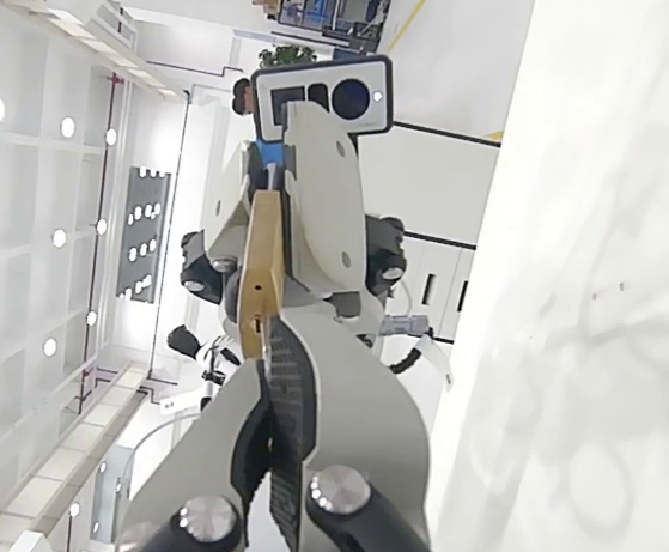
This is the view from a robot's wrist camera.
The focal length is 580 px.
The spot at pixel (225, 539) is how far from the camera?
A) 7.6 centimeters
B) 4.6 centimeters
A

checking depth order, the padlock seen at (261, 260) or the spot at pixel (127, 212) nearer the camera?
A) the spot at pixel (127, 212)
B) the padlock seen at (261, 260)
B

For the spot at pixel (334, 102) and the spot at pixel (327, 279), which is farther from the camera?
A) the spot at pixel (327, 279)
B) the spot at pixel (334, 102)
B

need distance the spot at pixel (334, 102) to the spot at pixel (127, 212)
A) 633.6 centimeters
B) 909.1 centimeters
A

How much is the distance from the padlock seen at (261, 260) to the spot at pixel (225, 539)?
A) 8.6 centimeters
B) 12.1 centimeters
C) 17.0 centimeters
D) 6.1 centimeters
A

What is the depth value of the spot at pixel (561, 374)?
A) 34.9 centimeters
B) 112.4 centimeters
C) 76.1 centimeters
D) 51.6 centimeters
A

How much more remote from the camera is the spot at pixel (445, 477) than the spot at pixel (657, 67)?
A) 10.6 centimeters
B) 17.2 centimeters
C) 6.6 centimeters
B

